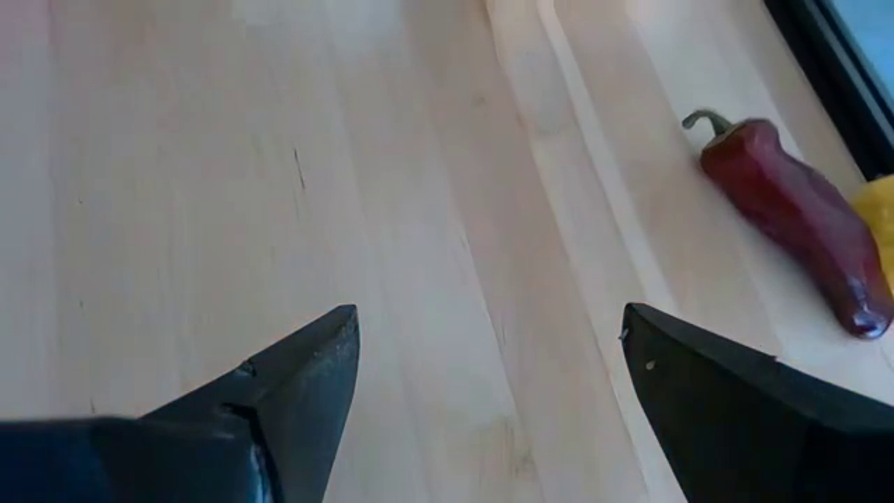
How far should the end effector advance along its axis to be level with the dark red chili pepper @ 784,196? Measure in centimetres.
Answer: Around 12.0 centimetres
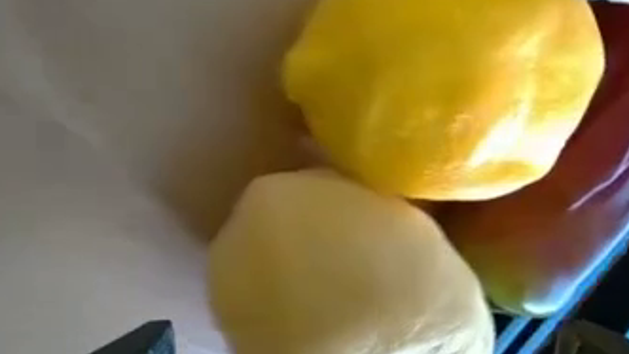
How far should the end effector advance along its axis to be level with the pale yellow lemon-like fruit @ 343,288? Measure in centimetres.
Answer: Around 1.2 centimetres
